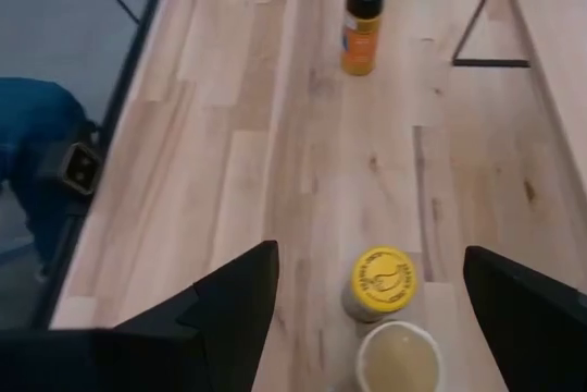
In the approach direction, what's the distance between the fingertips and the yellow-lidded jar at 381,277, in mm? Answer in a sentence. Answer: For the fingertips to be even with the yellow-lidded jar at 381,277, the arm must advance 126 mm.
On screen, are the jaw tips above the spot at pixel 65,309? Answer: Yes.
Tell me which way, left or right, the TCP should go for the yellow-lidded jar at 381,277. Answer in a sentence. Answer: Horizontally, the yellow-lidded jar at 381,277 is offset from the gripper to the right.
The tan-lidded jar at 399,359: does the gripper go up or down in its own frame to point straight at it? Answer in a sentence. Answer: To aim directly at the tan-lidded jar at 399,359, the end effector must shift, in its own frame, down.
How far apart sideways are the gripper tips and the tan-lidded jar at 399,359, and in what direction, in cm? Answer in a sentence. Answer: The lateral offset of the tan-lidded jar at 399,359 from the gripper fingertips is 2.9 cm right.
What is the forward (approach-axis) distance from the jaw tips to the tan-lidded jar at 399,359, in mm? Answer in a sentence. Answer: Counting only the direction the gripper points, the tan-lidded jar at 399,359 is ahead of the jaw tips by 88 mm.
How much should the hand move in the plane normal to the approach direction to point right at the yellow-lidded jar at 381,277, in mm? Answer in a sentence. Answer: To line the gripper up with the yellow-lidded jar at 381,277 in its own frame, it should move 18 mm right and 88 mm down.
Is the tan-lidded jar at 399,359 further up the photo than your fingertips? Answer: No.
